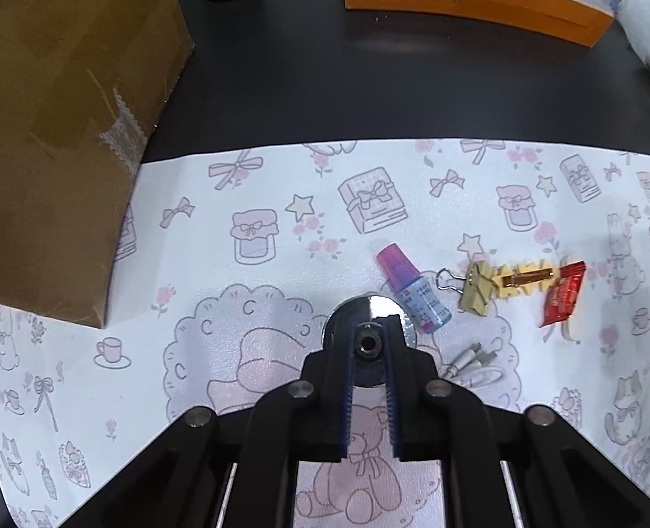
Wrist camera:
### Not the pixel distance, the real one: how far is point (519, 203) from point (522, 185)?
1.7 centimetres

### Is point (522, 185) located more distant from the camera compared to point (324, 8)?
No

### Camera-to-point (125, 182) range?
21.2 centimetres

### Quick sanity check: point (519, 203) more than 10 centimetres out from the camera?
Yes

### What's the z-distance of point (279, 370) from the camera?
19.4 centimetres

### Let me know the depth of point (546, 179).
21.6 centimetres

